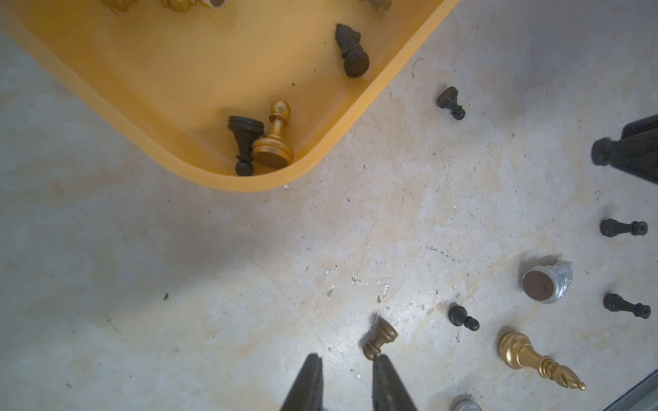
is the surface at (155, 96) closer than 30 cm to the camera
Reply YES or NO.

YES.

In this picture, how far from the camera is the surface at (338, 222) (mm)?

177 mm.

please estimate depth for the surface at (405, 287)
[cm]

18.6 cm.

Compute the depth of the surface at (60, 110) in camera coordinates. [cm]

14.6 cm.

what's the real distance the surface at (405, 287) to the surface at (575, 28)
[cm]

27.4 cm.

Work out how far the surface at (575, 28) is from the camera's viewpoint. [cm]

22.7 cm.

